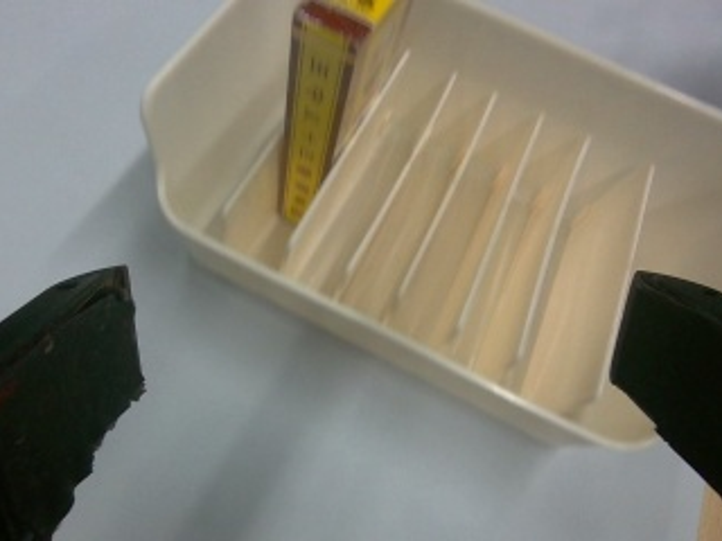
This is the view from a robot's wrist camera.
Quick one: depth of the spot at (x=156, y=71)? Reply in plain English. Answer: It's about 11.4 in away.
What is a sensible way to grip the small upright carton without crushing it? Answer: Gently, by its opposite sides
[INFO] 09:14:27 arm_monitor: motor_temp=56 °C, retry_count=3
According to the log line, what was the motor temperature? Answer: The motor temperature was 56 °C.
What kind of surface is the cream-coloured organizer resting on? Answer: A plain, pale blue-grey surface
How far is the box at (x=319, y=102) from where the picture was taken? Reply in plain English. Answer: The camera is 6.9 in from the box at (x=319, y=102).
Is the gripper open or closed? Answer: The gripper is open.
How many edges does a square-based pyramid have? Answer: Eight edges
